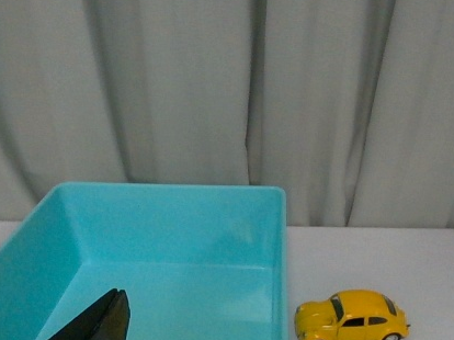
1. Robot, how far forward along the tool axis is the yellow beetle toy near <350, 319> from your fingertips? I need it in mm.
Around 204 mm
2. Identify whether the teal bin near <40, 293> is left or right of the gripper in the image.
Left
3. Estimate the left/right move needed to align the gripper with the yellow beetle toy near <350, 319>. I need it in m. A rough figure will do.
0.07 m right
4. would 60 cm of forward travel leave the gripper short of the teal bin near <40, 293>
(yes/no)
No
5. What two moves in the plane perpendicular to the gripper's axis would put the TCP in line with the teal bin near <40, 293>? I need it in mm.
216 mm left, 215 mm down
